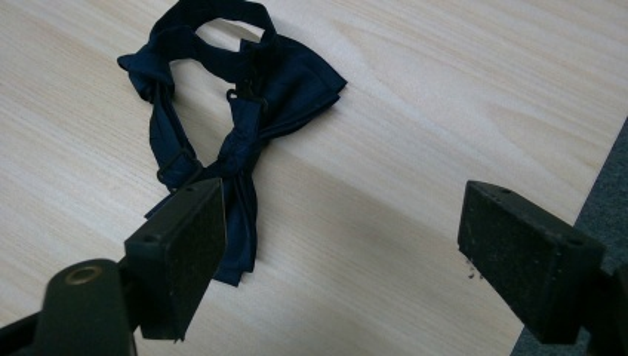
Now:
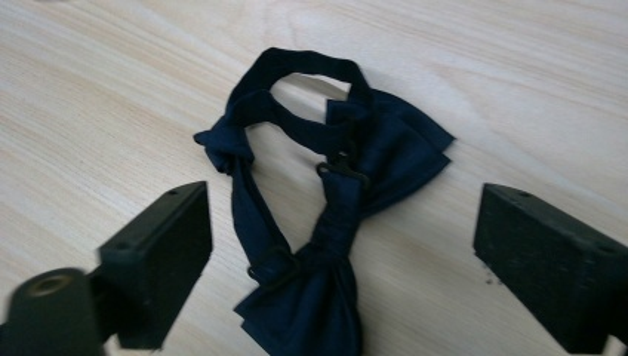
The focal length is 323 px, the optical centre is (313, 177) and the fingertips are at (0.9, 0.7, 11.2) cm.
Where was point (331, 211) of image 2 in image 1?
[236, 130]
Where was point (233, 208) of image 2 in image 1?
[151, 128]
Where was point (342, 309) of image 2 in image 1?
[241, 217]
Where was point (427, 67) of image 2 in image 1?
[330, 23]
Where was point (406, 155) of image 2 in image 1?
[304, 90]
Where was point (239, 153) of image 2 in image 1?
[159, 78]
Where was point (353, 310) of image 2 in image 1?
[251, 220]
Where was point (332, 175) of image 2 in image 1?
[239, 101]
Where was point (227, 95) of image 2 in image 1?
[151, 28]
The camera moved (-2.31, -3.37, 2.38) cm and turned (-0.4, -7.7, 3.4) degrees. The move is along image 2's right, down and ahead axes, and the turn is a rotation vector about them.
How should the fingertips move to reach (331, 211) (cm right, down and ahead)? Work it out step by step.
Match in image 1: (236, 130)
Lens distortion: small
Corrected for the turn = (236, 130) rotated by (0.4, 7.7, -3.4) degrees = (278, 132)
Shift in y = 132 - 211 = -79 px
Pixels from centre = 132 - 177 = -45 px
Depth = (focal length * move down - pixels from centre * move ahead) / shift = (323 * (-3.37) - (-45) * 2.38) / (-79) = (-1088.51 - (-107.1)) / (-79) = -981.41 / (-79) = 12.4 cm
Right of the camera = (x - centre x) * depth / focal length = (331 - 313) * 12.4 / 323 = 0.7 cm
Down from the camera = (y - centre y) * depth / focal length = (211 - 177) * 12.4 / 323 = 1.3 cm
From the fingertips = (right, down, depth) - fingertips = (0.7, 1.3, 12.4) - (0.9, 0.7, 11.2) = (-0.2, 0.6, 1.2) cm
Between the fingers? maybe
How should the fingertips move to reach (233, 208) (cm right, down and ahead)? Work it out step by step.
Match in image 1: (151, 128)
Lens distortion: small
Corrected for the turn = (151, 128) rotated by (0.4, 7.7, -3.4) degrees = (200, 136)
Shift in y = 136 - 208 = -72 px
Pixels from centre = 136 - 177 = -41 px
Depth = (focal length * move down - pixels from centre * move ahead) / shift = (323 * (-3.37) - (-41) * 2.38) / (-72) = (-1088.51 - (-97.58)) / (-72) = -990.93 / (-72) = 13.8 cm
Right of the camera = (x - centre x) * depth / focal length = (233 - 313) * 13.8 / 323 = -3.4 cm
Down from the camera = (y - centre y) * depth / focal length = (208 - 177) * 13.8 / 323 = 1.3 cm
From the fingertips = (right, down, depth) - fingertips = (-3.4, 1.3, 13.8) - (0.9, 0.7, 11.2) = (-4.3, 0.6, 2.6) cm
Between the fingers? no
